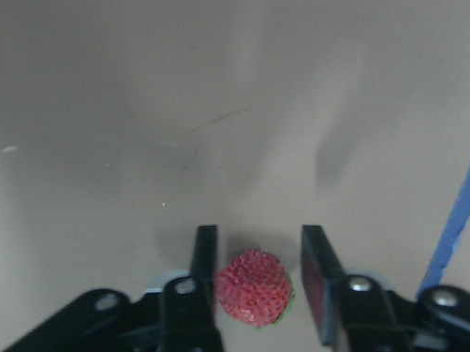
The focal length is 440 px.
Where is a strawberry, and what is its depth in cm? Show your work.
Position in the image: (253, 286)
Edges: (229, 263), (281, 315)
Apparent size = sqrt((281 - 229)^2 + (315 - 263)^2) = 74 px
Actual size: about 3.0 cm
Depth = focal length * actual size / apparent size = 440 * 3.0 / 74 = 17.8 cm
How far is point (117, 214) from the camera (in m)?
0.18
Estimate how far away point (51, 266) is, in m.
0.20
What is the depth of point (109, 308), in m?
0.10
